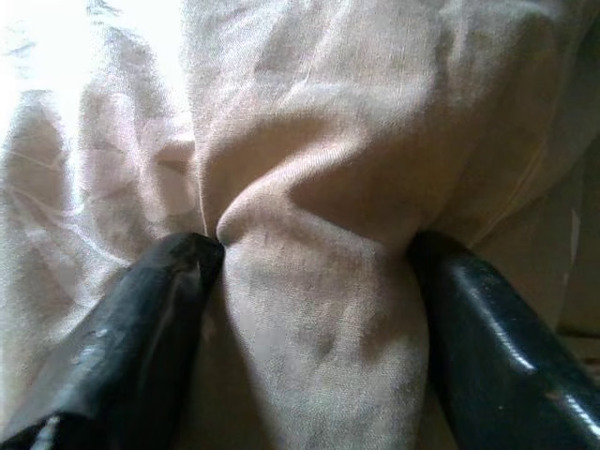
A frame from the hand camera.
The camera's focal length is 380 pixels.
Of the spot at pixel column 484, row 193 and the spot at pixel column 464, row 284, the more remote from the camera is the spot at pixel column 484, row 193.
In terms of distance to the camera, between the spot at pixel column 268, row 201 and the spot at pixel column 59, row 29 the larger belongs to the spot at pixel column 59, row 29.
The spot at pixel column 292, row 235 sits 0.081 meters from the camera.
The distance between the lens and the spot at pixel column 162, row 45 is 0.098 meters.
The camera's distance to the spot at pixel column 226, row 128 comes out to 0.084 meters.
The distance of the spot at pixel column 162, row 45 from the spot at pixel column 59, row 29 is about 0.036 meters.
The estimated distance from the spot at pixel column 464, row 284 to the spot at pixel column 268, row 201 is 0.043 meters.
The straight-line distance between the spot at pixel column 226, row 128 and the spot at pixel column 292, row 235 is 0.028 meters.
